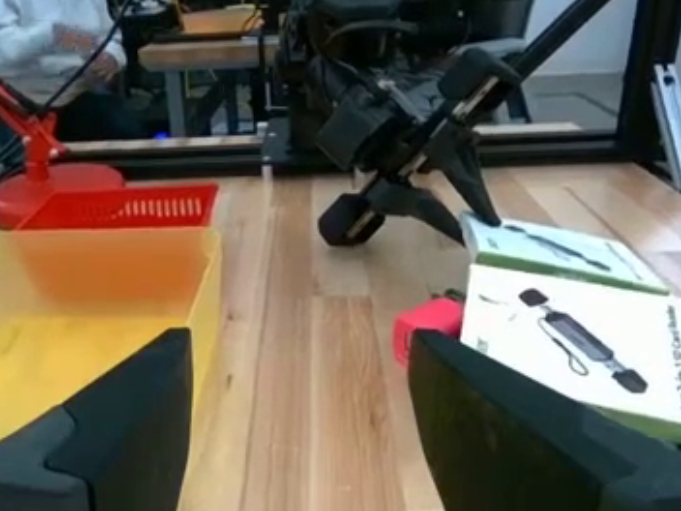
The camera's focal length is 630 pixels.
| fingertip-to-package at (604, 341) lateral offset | 17.4 cm right |
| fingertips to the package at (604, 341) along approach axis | 19.3 cm |
